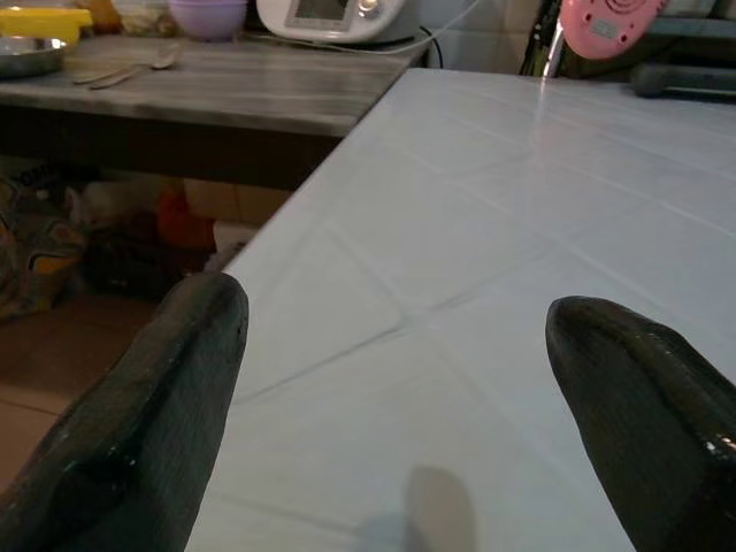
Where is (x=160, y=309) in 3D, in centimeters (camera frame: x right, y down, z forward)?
(-3.8, 0.7, 8.2)

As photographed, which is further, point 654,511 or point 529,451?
point 529,451

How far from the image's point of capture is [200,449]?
7.5cm

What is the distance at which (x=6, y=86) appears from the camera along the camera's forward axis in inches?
21.62

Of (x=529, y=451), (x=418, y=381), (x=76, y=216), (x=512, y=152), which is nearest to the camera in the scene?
(x=529, y=451)

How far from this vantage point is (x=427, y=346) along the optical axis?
19.2cm

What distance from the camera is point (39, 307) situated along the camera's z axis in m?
1.25

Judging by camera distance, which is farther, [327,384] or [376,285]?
[376,285]

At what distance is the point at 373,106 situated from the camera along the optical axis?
527mm

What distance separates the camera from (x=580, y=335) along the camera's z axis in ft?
0.29

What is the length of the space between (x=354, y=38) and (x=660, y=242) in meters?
0.66

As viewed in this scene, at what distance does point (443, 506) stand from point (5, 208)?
136.9cm

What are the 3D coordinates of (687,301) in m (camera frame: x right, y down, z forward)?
(0.150, 0.015, 0.226)

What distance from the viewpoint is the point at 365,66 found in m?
0.70

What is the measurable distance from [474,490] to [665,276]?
17.2cm

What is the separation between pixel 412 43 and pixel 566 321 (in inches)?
35.52

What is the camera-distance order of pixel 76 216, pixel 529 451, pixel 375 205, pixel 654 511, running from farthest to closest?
pixel 76 216
pixel 375 205
pixel 529 451
pixel 654 511

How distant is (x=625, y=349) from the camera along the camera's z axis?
0.250 feet

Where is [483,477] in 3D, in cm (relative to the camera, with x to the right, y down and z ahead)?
(3.3, 6.3, 14.3)

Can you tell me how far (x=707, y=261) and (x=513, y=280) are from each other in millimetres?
117

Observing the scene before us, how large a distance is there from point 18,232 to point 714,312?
137.8 cm

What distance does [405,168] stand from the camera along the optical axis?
14.22 inches

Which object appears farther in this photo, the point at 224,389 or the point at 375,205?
the point at 375,205
